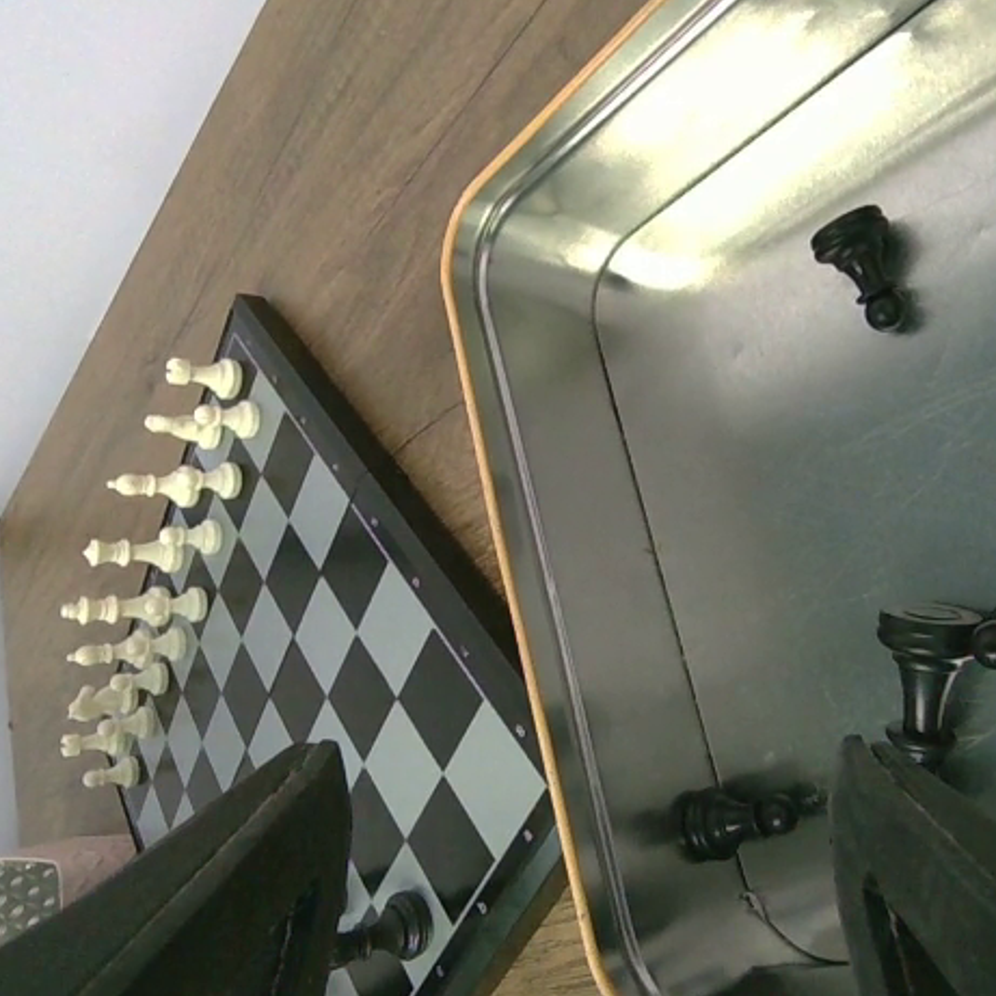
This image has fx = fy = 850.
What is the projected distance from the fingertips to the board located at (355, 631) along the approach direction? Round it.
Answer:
17cm or so.
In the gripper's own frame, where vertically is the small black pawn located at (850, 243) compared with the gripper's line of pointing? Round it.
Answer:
Offset is 4cm up.
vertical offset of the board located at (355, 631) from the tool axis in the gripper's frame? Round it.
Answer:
Shift 10cm down.
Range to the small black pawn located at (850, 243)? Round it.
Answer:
Somewhere near 17cm.
